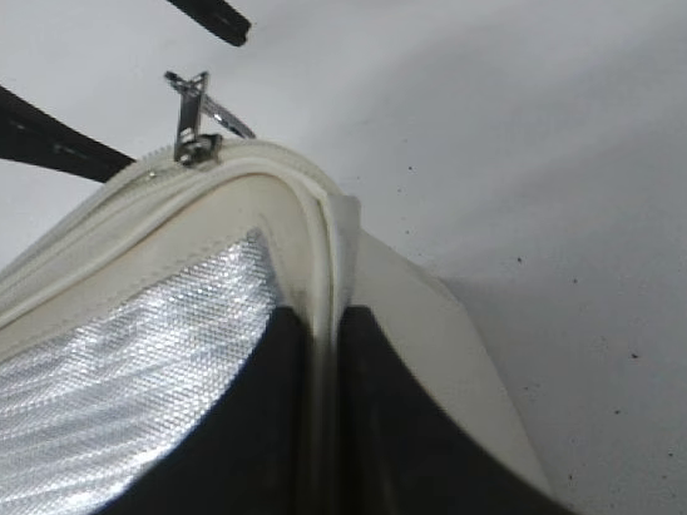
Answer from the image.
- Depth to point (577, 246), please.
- 0.229 m
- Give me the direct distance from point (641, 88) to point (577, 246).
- 0.065 m
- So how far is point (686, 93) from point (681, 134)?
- 0.016 m
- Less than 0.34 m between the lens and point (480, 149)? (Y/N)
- Y
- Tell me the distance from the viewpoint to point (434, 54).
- 0.273 m
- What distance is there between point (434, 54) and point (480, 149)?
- 0.053 m
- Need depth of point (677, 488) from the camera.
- 0.203 m
